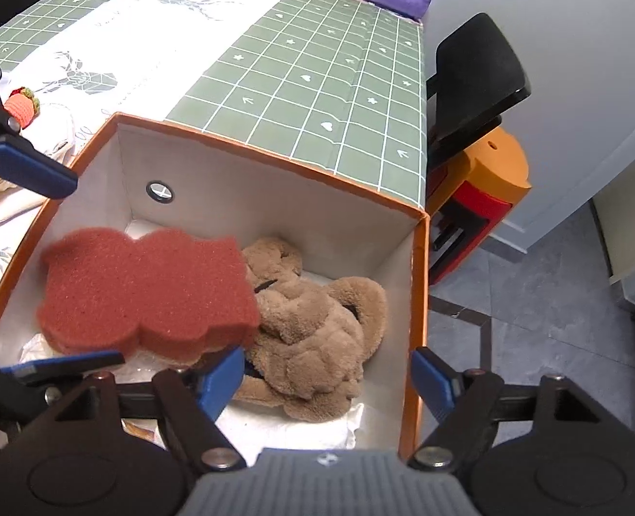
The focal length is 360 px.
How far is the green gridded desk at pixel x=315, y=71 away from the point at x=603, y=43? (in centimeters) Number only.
88.1
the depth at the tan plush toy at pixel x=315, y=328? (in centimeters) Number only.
19.0
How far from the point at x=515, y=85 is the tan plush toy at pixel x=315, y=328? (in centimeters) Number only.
43.4
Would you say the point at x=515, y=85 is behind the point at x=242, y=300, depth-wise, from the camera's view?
Yes
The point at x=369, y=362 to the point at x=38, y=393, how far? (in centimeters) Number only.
19.2
